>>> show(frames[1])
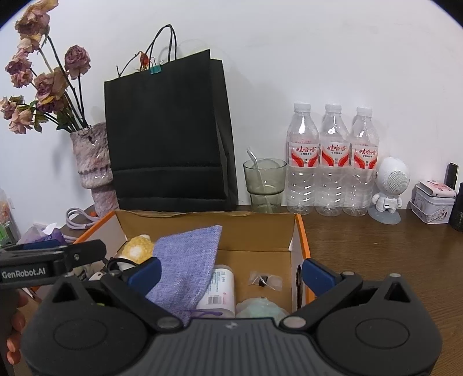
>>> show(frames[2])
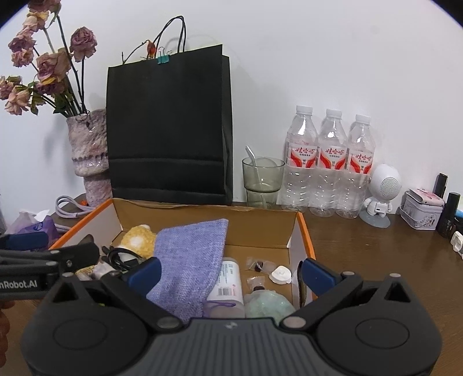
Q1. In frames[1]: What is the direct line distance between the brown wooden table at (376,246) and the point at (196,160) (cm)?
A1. ~35.4 centimetres.

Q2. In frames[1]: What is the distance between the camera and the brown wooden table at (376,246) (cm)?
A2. ~31.5 centimetres.

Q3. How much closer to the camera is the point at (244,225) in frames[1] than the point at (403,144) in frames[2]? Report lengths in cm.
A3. 5.5 centimetres.

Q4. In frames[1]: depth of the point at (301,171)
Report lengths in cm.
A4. ~39.3 centimetres.

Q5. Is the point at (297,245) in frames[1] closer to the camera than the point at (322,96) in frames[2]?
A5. Yes.

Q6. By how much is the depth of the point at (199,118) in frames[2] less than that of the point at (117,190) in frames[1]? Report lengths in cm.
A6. 9.4 centimetres.

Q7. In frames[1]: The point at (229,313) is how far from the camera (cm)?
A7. ~17.0 centimetres.

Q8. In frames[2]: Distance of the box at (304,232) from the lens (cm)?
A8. ~25.9 centimetres.

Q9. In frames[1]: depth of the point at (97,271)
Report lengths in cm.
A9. ~28.2 centimetres.

